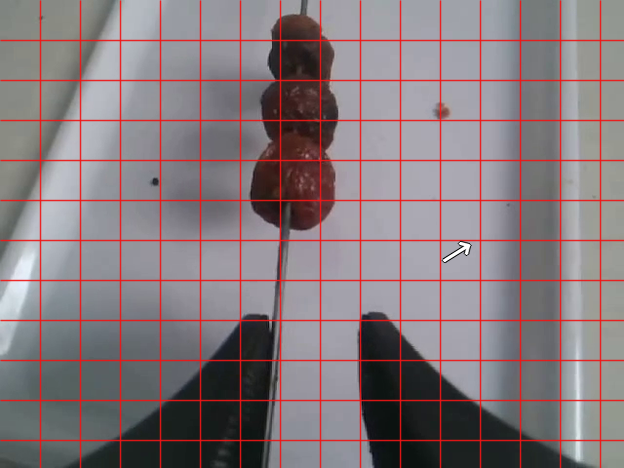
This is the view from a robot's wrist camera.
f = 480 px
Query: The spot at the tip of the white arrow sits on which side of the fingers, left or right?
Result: right
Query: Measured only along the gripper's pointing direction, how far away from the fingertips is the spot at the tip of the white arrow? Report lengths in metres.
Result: 0.049 m
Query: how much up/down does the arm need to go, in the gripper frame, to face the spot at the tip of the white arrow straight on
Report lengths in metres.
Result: 0.006 m up
